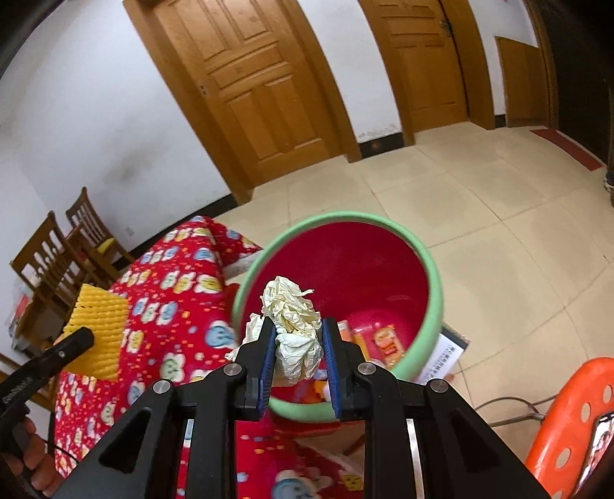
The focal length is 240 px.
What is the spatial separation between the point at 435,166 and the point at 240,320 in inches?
56.77

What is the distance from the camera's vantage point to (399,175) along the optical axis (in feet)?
4.147

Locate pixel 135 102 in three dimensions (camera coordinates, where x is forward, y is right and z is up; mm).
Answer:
(1049, -1156, 1115)

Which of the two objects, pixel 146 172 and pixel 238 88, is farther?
pixel 146 172

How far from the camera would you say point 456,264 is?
755 mm

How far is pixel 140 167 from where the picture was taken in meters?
1.406

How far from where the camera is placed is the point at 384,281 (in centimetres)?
34.2

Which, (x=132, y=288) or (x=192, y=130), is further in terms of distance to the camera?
(x=192, y=130)

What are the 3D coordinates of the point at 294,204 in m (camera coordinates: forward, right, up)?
(1.457, -0.049, 0.368)

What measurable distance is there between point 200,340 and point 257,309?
0.110 metres

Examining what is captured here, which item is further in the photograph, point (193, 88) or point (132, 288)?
point (193, 88)

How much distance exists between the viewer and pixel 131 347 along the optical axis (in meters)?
0.251

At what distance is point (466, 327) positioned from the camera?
59.4cm

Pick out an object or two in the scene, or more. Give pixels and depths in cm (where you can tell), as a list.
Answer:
- crumpled cream paper wad [294,326]: 10.4 cm
- orange stool [576,415]

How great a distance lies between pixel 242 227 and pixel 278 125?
2.647 feet

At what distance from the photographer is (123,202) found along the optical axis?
1577mm

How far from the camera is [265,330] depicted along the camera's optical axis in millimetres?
101

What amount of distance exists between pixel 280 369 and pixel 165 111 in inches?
69.31
